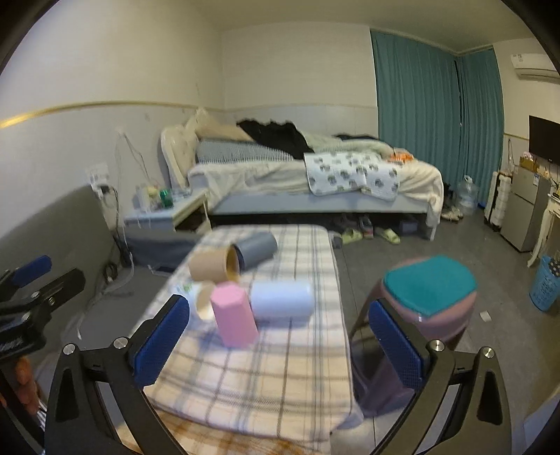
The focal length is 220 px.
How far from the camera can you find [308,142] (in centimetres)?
186.8

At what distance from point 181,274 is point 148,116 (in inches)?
52.76

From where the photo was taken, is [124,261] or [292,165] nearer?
[124,261]

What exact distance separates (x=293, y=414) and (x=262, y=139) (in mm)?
1675

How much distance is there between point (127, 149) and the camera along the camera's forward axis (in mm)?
1010

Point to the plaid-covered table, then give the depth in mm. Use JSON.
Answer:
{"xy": [280, 364], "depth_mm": 282}

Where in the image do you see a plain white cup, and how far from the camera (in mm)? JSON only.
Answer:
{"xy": [282, 300], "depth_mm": 329}

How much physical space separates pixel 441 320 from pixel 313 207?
118.4 cm

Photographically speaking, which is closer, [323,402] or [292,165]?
[323,402]

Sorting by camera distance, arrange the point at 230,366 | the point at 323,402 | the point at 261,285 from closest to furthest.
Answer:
the point at 323,402, the point at 230,366, the point at 261,285

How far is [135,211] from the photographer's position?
110.4 cm

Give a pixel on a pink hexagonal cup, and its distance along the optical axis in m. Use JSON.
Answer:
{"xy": [234, 314], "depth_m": 0.283}

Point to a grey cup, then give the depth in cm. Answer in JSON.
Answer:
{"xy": [255, 249], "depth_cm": 49.5}

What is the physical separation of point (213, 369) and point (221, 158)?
1567mm

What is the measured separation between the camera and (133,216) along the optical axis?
41.03 inches

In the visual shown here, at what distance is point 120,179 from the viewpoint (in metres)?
0.985

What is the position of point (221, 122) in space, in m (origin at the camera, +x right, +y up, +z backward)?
(-0.762, 1.461, -2.452)

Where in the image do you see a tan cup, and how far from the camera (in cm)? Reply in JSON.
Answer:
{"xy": [211, 267], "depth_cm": 41.3}

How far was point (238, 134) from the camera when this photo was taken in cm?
160.5

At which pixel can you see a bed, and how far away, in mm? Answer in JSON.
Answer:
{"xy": [262, 202], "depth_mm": 1492}

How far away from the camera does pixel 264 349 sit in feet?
1.012

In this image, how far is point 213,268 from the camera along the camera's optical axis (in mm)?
412

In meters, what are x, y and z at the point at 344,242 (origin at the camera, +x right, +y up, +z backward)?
(0.487, -0.054, -1.568)
